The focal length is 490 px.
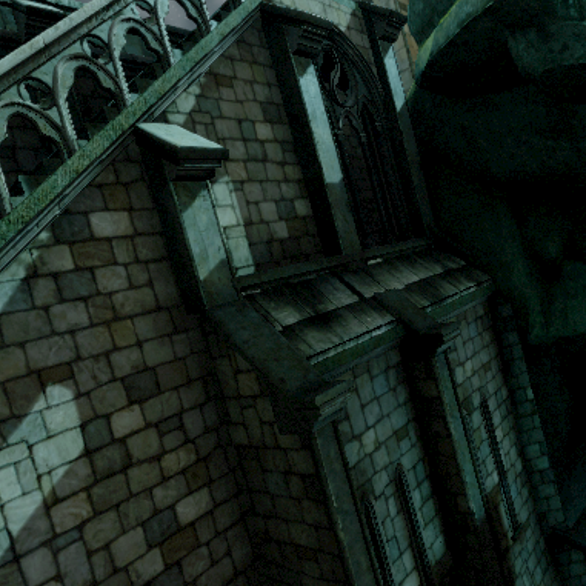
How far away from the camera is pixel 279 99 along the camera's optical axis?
8822 millimetres

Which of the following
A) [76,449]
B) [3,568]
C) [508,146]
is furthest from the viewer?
[508,146]

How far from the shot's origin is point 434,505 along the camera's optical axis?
8.11 meters

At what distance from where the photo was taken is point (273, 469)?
20.0 ft

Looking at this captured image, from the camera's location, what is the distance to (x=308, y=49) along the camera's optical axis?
868cm

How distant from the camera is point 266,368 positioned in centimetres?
581

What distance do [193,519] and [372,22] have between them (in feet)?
34.0

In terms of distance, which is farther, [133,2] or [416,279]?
[416,279]

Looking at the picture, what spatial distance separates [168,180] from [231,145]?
1.83m

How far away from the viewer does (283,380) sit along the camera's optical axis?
5.74m

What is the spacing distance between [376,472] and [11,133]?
7.70 meters

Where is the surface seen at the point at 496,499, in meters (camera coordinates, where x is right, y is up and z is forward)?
(4.15, -4.23, 9.69)

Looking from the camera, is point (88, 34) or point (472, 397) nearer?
point (88, 34)

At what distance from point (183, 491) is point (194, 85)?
18.8ft

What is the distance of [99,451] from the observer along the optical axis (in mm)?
5438

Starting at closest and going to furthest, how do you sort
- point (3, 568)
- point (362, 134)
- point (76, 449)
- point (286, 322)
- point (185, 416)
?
point (3, 568) → point (76, 449) → point (185, 416) → point (286, 322) → point (362, 134)

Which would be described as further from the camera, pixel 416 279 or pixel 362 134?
pixel 362 134

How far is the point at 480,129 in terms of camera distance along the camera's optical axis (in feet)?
31.7

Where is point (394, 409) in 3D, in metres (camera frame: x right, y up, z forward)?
(1.65, -1.91, 7.80)

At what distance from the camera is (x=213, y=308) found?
6365 millimetres

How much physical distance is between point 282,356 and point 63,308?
2542mm

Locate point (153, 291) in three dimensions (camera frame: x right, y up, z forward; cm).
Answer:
(-177, -1, 633)

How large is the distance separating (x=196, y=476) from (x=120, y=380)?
62.5 inches
